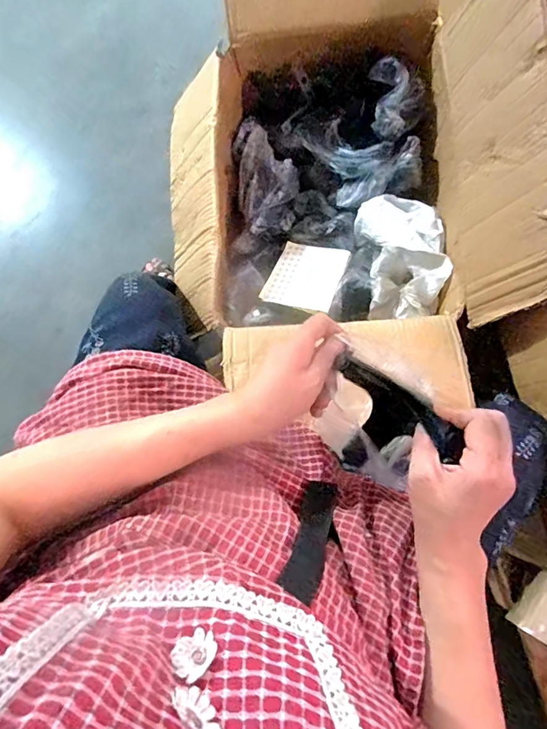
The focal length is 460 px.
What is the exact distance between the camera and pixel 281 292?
74.6 centimetres

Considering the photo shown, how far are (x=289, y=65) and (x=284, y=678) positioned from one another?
2.777 ft

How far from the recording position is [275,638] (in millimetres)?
251

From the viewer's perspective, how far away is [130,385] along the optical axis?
1.599 ft

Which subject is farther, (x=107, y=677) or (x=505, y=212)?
(x=505, y=212)

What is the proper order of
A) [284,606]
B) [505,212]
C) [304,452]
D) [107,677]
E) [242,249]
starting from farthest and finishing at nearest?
[242,249] → [505,212] → [304,452] → [284,606] → [107,677]

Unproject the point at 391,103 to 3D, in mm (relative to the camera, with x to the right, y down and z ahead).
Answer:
(199, -440, 767)

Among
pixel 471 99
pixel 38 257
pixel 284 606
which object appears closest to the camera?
pixel 284 606

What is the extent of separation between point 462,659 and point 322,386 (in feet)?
0.81

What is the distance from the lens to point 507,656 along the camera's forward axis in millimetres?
866

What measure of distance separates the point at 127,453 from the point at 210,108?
0.58 meters

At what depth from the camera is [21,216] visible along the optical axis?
1.21 metres

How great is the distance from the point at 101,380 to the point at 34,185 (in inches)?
39.91

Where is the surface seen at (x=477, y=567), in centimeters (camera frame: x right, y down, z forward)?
(16.7, 16.6, 37.3)

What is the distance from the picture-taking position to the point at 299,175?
0.83 metres

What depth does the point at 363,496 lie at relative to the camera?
45.6 cm

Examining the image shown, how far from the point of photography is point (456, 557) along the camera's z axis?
36.9 centimetres

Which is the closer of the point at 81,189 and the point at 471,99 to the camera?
the point at 471,99

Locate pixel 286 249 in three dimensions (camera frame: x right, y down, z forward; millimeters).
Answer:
(23, -200, 789)

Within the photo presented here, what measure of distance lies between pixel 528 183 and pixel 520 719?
2.993 ft

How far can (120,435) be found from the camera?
0.38 m

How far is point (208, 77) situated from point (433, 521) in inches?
28.56

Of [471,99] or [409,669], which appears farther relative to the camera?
[471,99]
